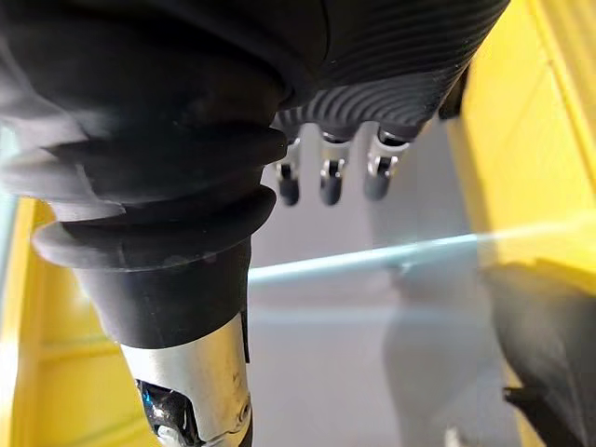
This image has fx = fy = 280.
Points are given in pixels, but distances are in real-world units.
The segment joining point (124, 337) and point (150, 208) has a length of 0.037 m.
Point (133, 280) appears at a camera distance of 0.063 m.
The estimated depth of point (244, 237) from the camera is 0.070 m.
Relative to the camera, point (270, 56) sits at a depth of 0.061 m.
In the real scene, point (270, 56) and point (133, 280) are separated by 0.058 m, point to point.
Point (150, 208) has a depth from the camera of 0.057 m.
